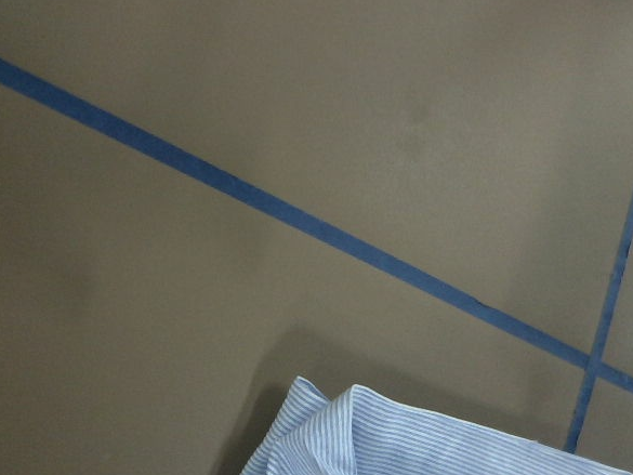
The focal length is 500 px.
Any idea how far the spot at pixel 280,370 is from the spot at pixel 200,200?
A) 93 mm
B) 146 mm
A)
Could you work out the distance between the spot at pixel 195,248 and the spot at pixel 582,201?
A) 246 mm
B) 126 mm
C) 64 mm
A)
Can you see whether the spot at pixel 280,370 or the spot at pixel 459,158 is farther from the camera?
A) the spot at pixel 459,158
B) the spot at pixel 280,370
A)
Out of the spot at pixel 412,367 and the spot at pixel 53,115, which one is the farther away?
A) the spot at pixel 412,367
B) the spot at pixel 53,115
A)
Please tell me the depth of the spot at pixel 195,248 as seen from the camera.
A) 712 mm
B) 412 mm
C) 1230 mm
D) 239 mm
D)
